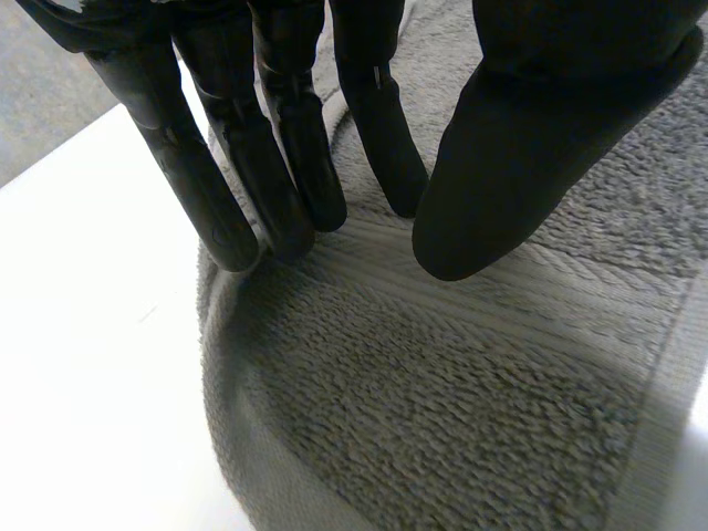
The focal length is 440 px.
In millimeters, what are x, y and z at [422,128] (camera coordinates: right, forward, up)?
(32, 207, 67)

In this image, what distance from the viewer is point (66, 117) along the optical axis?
2.045 ft

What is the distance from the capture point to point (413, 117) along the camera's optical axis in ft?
0.705

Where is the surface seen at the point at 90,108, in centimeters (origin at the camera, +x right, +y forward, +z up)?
(-38.8, 63.1, 23.5)

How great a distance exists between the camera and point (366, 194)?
0.623 feet

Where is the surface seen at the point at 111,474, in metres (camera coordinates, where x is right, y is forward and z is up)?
(-0.091, 0.160, -0.077)

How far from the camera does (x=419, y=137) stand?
204 mm

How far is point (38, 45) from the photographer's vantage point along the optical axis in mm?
573

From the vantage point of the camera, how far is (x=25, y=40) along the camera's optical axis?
0.565 m

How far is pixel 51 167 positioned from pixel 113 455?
0.530 meters

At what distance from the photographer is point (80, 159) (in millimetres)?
511

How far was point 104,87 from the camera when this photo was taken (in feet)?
2.058

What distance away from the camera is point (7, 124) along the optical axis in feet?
1.955
